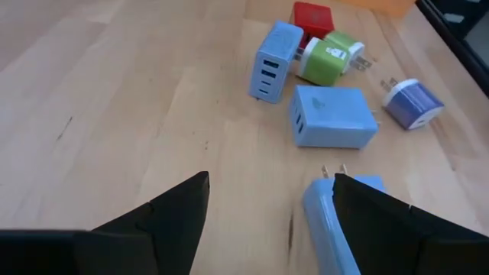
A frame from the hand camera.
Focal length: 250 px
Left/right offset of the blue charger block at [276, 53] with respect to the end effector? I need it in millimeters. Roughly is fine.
right by 12 millimeters
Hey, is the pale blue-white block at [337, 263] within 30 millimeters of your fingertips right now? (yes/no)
no
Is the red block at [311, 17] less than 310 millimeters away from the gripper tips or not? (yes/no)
yes
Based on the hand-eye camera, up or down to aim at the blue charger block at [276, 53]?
up
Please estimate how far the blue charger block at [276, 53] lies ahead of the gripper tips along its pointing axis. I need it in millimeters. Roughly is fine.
about 102 millimeters
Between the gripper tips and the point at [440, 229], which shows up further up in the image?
the gripper tips
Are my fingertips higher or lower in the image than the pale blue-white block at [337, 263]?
higher
